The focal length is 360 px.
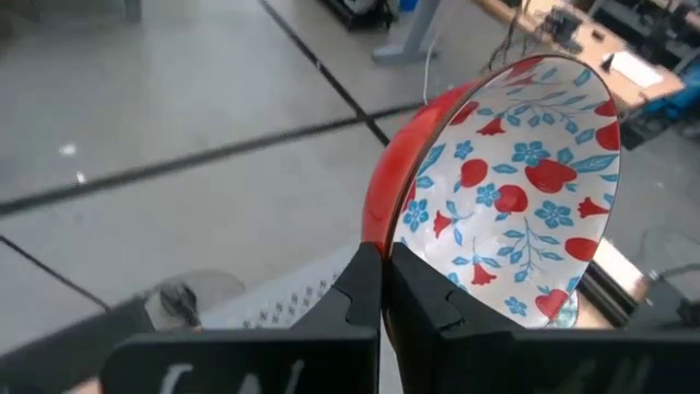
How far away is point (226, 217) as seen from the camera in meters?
1.476

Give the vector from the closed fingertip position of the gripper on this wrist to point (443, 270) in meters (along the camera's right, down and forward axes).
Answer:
(0.031, 0.013, 0.050)

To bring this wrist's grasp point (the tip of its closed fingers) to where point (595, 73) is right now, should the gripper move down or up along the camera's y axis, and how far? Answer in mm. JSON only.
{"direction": "up", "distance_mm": 67}

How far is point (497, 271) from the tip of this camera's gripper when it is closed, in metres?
0.081

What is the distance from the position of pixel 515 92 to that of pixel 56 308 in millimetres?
1454

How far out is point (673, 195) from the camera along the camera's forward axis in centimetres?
270.0

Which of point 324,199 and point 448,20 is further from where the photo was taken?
point 448,20

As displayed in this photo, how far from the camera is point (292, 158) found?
70.52 inches

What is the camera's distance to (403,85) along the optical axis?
2558mm

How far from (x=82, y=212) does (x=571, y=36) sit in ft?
7.637

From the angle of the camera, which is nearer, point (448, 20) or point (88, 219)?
point (88, 219)

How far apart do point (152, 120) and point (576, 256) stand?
1915 millimetres

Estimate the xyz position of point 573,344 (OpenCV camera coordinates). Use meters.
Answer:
(0.022, 0.014, 0.034)

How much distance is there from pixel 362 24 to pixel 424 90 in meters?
0.860

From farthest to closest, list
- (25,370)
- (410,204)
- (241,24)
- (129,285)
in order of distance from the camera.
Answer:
(241,24)
(129,285)
(25,370)
(410,204)

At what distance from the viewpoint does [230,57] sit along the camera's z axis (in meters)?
2.192

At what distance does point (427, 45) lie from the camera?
285.8 cm

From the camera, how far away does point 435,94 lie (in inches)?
102.68

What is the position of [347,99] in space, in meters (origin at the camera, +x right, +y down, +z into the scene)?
(-0.034, -0.647, 2.257)

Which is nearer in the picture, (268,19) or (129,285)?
(129,285)

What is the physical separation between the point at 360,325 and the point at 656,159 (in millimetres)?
3906

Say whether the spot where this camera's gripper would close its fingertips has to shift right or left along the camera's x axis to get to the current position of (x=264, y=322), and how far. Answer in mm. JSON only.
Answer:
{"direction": "left", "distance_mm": 88}

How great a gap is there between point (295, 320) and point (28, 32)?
95.17 inches

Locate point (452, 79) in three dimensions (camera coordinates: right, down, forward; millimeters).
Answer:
(794, -966, 2813)

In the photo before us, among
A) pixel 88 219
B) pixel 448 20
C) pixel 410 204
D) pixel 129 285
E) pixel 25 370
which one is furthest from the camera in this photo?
pixel 448 20

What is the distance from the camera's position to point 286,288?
33.3 centimetres

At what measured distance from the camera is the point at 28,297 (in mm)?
1115
